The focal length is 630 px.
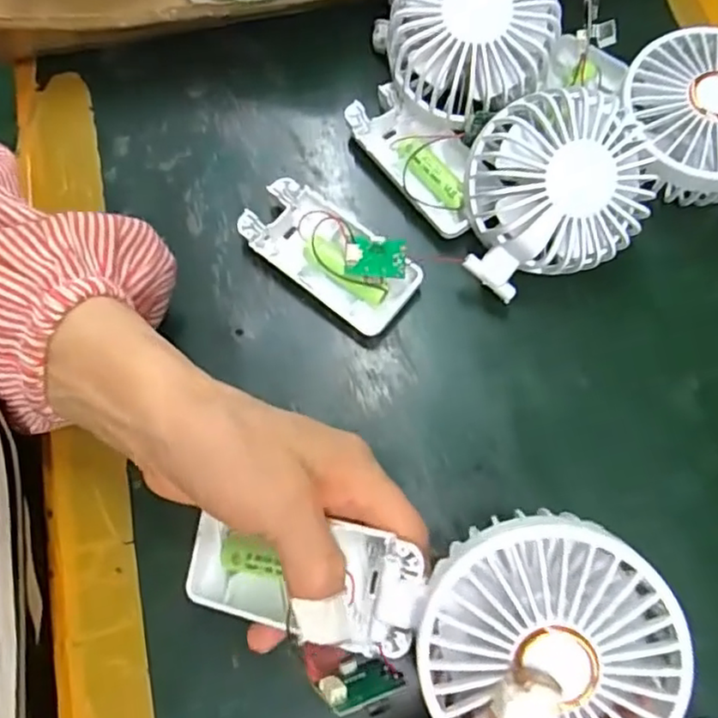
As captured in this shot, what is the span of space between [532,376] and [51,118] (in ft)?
0.995

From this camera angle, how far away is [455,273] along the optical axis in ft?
1.117

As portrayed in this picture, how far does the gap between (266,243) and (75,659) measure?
21.1cm

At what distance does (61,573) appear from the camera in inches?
11.47

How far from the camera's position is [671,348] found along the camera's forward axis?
12.55 inches

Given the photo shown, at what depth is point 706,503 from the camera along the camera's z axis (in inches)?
11.68

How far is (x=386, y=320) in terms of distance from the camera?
316 mm

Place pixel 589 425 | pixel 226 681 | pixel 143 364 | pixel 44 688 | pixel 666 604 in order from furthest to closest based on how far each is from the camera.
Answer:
1. pixel 44 688
2. pixel 589 425
3. pixel 226 681
4. pixel 143 364
5. pixel 666 604

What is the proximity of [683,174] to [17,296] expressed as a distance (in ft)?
0.983

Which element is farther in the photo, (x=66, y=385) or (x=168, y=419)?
(x=66, y=385)

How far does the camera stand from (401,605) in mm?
226

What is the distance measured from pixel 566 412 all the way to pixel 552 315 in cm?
5.2

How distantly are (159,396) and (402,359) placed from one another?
5.37 inches

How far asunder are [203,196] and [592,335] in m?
0.220

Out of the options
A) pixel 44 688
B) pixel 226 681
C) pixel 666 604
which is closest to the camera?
pixel 666 604

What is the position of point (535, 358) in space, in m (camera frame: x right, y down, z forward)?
(0.090, -0.001, 0.319)

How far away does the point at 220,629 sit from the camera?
289 millimetres

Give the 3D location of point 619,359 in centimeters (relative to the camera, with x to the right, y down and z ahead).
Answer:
(13.2, 0.0, 31.7)

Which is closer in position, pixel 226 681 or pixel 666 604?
pixel 666 604

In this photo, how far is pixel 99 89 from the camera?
14.47 inches

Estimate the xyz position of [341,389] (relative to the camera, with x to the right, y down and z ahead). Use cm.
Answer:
(-0.8, 1.5, 31.3)

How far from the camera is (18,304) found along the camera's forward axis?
24.0 cm
